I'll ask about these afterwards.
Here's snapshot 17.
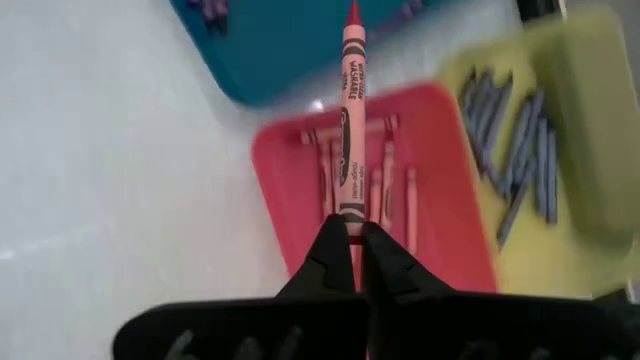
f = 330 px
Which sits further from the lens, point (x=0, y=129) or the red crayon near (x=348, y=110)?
point (x=0, y=129)
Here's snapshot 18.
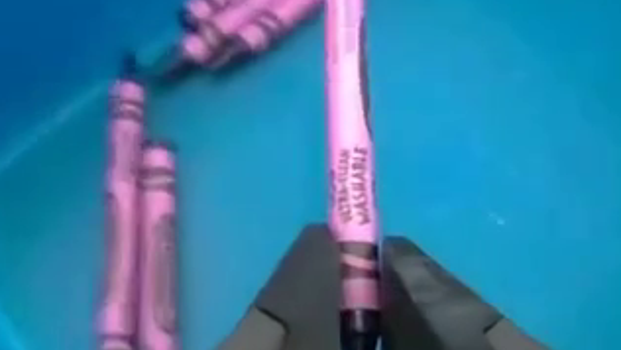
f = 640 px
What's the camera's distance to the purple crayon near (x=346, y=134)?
approximately 0.110 m
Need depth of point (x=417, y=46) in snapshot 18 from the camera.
approximately 0.195 m
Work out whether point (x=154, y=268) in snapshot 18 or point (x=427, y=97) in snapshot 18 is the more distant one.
point (x=427, y=97) in snapshot 18
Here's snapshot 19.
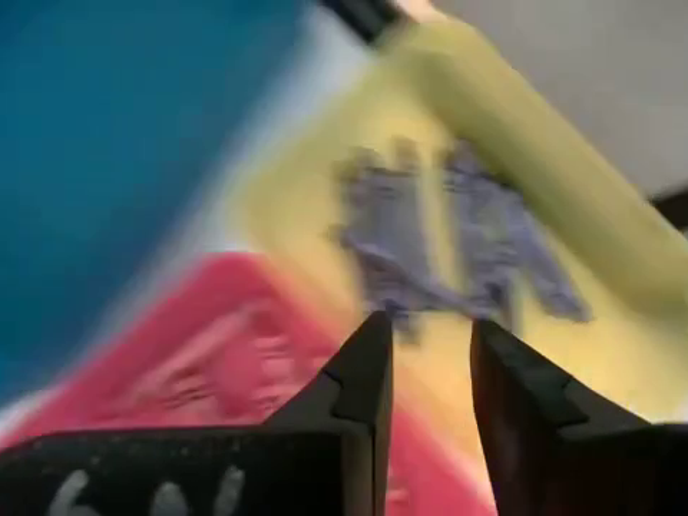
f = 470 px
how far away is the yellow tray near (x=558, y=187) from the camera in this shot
approximately 0.225 m
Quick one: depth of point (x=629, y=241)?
approximately 0.214 m
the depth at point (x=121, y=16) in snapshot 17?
approximately 0.247 m
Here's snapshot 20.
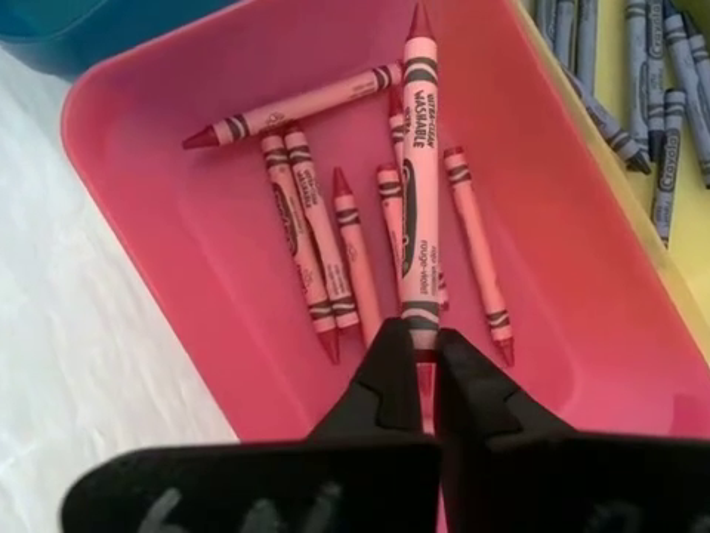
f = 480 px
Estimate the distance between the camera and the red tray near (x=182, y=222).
approximately 0.184 m
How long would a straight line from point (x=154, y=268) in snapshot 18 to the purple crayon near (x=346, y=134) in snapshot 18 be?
approximately 0.074 m
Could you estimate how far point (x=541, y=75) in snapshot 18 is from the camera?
approximately 0.192 m
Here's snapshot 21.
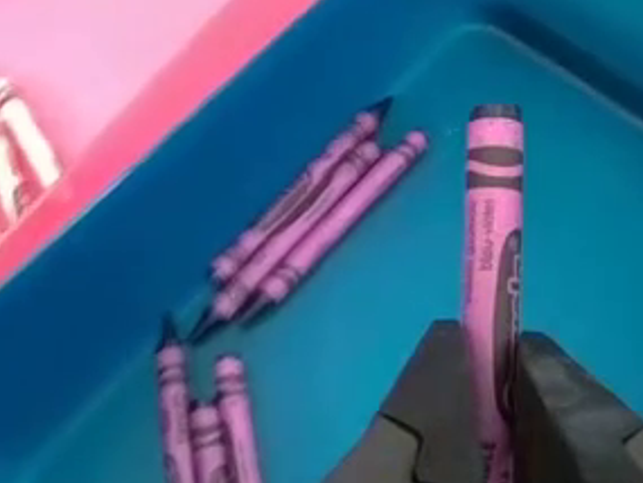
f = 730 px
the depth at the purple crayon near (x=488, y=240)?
approximately 0.098 m
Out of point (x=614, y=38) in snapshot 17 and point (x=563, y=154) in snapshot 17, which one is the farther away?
point (x=563, y=154) in snapshot 17
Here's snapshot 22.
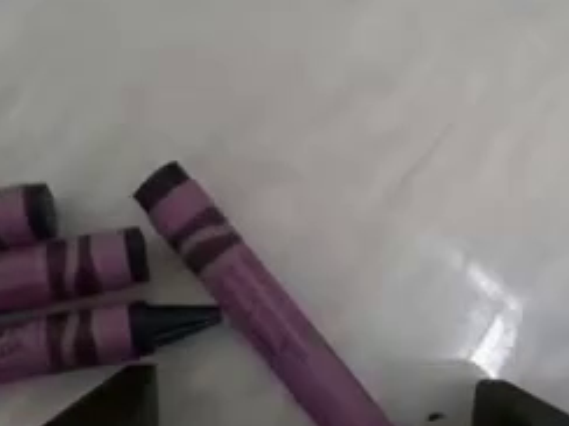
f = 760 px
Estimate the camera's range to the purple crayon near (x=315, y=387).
approximately 0.106 m
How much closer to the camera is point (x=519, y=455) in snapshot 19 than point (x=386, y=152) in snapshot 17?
0.182 m
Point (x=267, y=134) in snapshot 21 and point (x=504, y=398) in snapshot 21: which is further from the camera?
point (x=267, y=134) in snapshot 21
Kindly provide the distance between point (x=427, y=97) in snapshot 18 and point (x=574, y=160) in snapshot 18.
approximately 0.045 m
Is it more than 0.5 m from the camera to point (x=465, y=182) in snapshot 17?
no
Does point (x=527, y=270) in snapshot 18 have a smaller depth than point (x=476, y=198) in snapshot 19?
yes
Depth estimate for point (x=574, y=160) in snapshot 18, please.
approximately 0.182 m
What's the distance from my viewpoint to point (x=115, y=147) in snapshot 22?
approximately 0.116 m
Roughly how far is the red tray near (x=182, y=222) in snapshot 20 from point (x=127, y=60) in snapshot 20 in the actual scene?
approximately 0.067 m
